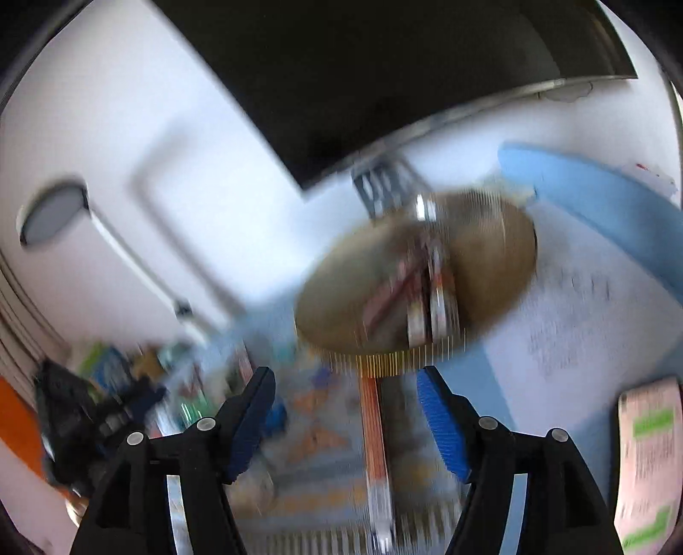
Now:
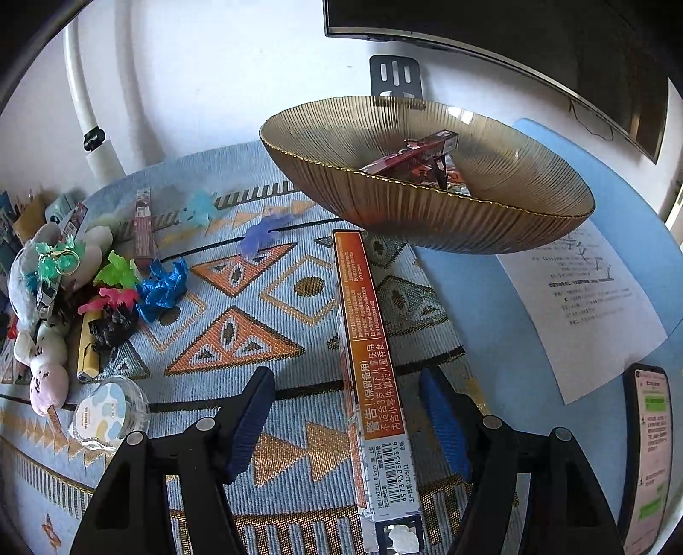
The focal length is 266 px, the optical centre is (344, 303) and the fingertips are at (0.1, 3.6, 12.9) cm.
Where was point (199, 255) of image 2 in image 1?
[291, 390]
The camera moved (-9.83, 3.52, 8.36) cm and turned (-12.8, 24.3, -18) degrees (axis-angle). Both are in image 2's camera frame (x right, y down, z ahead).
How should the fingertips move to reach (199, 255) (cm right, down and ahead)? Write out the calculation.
In image 1: (291, 390)
Lens distortion: too large to triangulate
Estimated depth ≈ 18.6 cm
Right of the camera ≈ -11.5 cm
Down from the camera ≈ -3.8 cm
Offset = (right, down, depth) - fingertips = (-11.5, -3.8, 18.6) - (0.1, 3.6, 12.9) = (-11.6, -7.4, 5.7) cm
If I closed now, would that point be between the fingertips? no
